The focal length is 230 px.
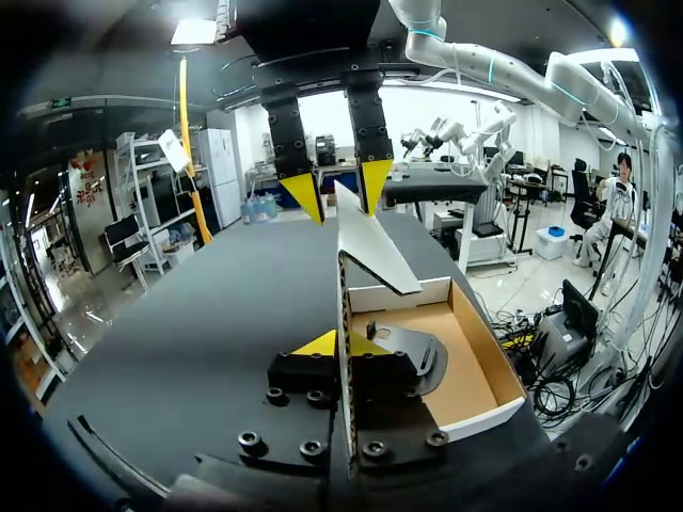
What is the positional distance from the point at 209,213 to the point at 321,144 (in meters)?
2.50

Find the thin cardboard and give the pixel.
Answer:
(345, 308)

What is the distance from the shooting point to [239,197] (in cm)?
422.6

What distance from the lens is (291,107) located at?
11.7 cm

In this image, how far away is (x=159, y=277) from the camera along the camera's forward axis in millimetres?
2213

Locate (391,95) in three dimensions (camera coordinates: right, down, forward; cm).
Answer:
(102.3, -332.0, 391.7)

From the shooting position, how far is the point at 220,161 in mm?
3528

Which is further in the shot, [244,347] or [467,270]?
[467,270]

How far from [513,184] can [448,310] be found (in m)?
2.01

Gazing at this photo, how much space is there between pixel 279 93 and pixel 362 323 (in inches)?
9.78

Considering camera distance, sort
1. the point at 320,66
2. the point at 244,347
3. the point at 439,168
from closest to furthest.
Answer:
the point at 320,66 < the point at 244,347 < the point at 439,168

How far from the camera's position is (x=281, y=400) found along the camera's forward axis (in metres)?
0.06

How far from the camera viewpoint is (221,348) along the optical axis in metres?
0.24

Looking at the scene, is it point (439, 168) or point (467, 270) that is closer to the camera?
point (467, 270)

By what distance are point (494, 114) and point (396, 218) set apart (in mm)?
1138

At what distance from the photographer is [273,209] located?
3913 millimetres

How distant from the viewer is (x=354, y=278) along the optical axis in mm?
373

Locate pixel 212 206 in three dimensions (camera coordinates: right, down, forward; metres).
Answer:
(-2.330, -0.792, 3.503)
